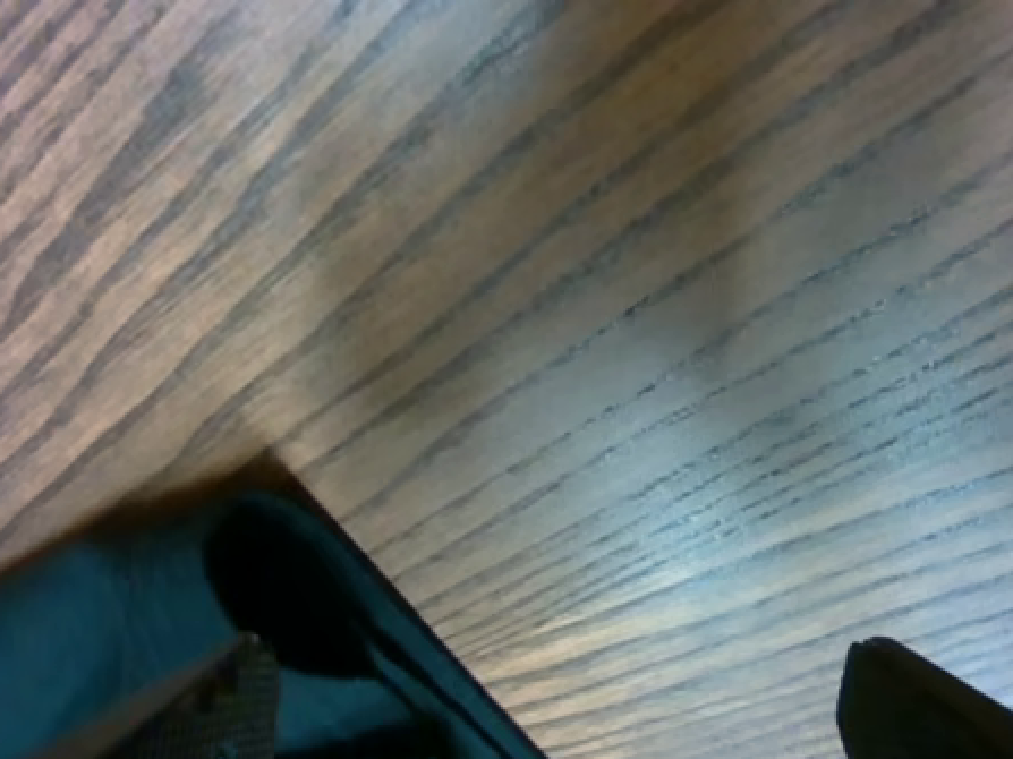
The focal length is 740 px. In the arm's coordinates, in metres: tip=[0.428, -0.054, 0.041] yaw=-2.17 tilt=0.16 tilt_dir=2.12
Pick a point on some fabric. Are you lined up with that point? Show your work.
Fabric: at (12, 667)
Going straight down, the gripper lands at: (575, 459)
Error right in the picture ≈ -0.121 m
Error up in the picture ≈ -0.053 m
Picture right, in the arm's axes = (cos(yaw), sin(yaw)) = (cos(-2.17), sin(-2.17)) = (-0.564, -0.826)
Picture up, in the arm's axes = (-sin(yaw), cos(yaw)) = (0.826, -0.564)
Move = error right × picture right + error up × picture up = -0.121 × (-0.564, -0.826) + (-0.053) × (0.826, -0.564) = (0.024, 0.130) m
Target = tip + move = (0.428, -0.054) + (0.024, 0.130) = (0.452, 0.076) m
Distance to move = √(0.024² + 0.130²) = 0.132 m
Lined up (within 0.02 m)? 0.132 ≥ 0.02, so no
